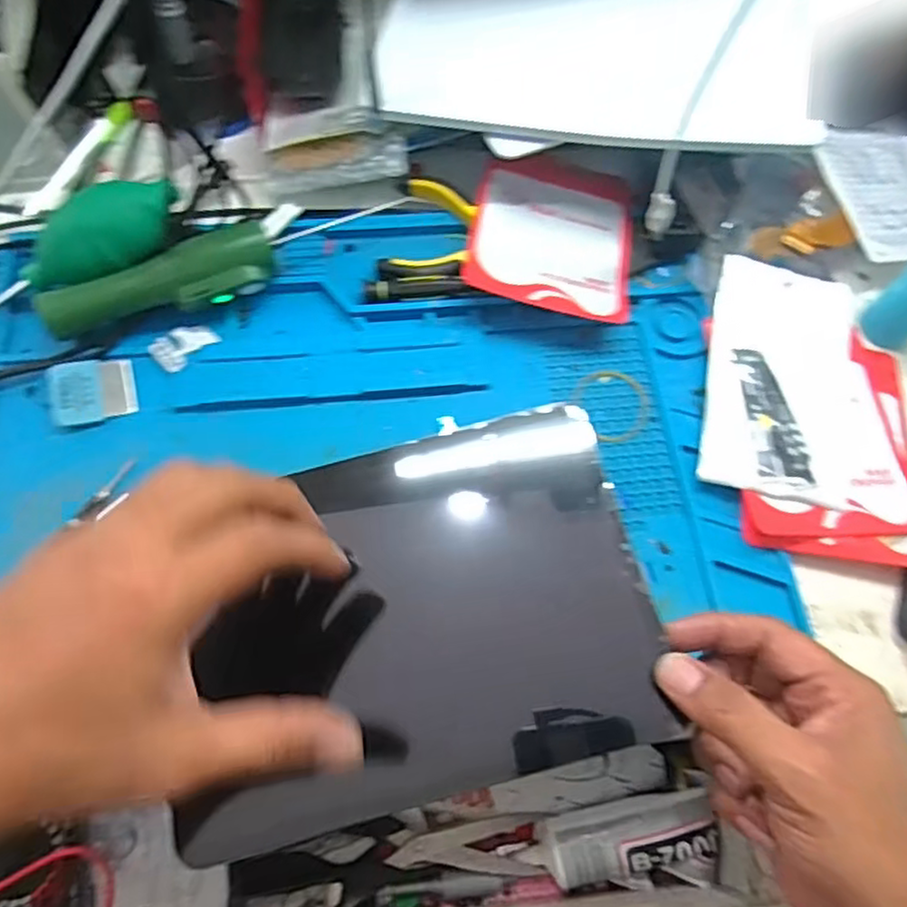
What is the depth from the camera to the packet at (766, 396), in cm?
42.0
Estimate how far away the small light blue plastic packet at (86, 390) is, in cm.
40.1
